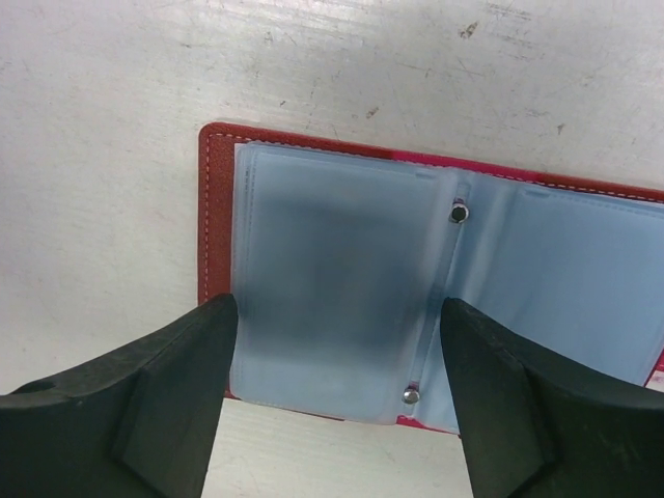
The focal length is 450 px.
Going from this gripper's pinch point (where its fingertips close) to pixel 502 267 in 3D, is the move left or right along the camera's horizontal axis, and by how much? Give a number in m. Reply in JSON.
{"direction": "right", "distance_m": 0.052}

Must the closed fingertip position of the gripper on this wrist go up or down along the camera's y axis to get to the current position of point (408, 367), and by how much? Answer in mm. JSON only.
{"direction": "down", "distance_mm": 24}

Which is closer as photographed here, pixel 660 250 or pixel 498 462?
pixel 498 462

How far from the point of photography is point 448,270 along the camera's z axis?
0.142 m

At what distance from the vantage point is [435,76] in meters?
0.126

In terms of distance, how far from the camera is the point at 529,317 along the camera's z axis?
0.145 m

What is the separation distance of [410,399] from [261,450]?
0.072m

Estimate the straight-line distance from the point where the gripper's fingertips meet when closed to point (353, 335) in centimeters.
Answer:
1.4

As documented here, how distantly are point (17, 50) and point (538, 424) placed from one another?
0.167 meters

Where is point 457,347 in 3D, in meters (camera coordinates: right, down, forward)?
(0.035, 0.028, 0.126)

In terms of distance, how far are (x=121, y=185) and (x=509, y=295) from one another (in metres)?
0.131

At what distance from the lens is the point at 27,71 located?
0.137 metres

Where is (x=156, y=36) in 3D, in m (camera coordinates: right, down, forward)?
(-0.050, -0.061, 0.129)

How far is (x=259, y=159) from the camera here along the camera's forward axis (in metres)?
0.136

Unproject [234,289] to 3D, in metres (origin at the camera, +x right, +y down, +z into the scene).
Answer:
(-0.033, 0.014, 0.154)

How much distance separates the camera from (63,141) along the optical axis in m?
0.145

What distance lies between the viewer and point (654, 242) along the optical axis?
130mm

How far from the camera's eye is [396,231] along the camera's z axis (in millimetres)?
139

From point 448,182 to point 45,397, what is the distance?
10.9cm

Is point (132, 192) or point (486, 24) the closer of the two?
point (486, 24)

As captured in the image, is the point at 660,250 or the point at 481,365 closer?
the point at 481,365

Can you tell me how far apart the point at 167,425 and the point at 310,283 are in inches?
2.66

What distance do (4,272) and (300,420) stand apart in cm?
12.5

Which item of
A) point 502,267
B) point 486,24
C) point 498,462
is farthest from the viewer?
point 502,267

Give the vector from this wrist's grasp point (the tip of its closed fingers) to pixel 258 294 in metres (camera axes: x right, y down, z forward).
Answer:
(-0.026, -0.003, 0.003)

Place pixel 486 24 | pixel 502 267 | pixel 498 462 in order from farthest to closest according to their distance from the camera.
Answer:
pixel 502 267 → pixel 486 24 → pixel 498 462

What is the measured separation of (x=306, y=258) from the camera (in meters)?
0.146
